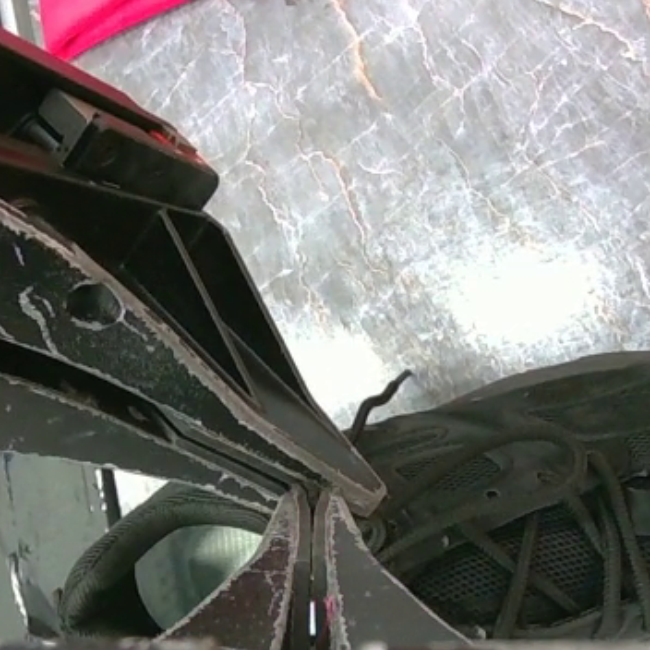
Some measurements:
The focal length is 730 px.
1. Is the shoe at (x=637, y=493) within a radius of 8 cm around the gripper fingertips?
No
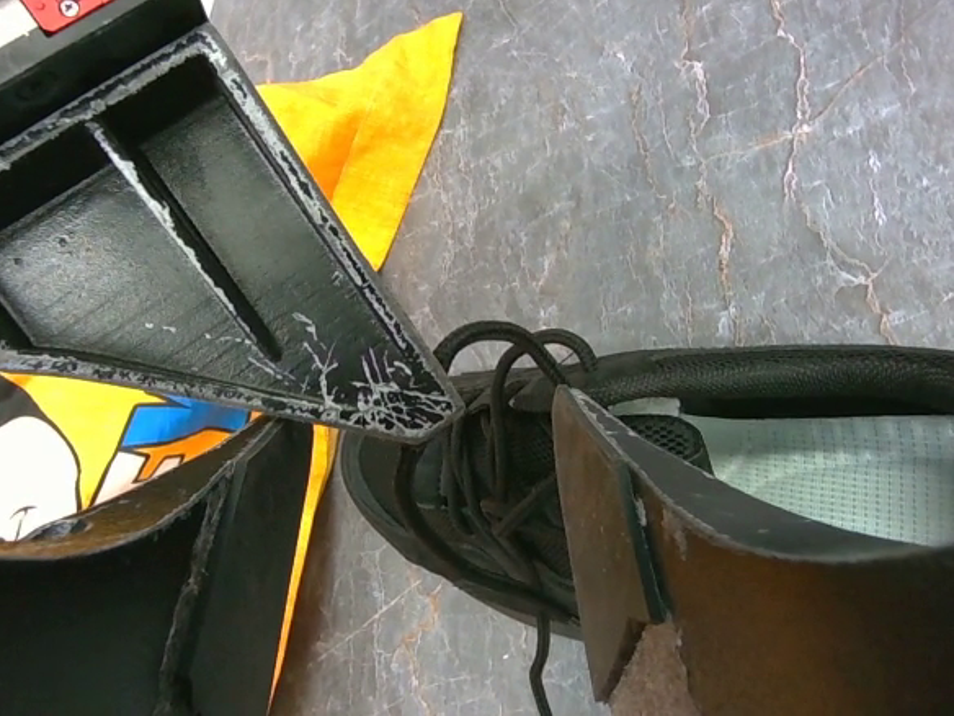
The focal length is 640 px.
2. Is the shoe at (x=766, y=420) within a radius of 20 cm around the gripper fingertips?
Yes
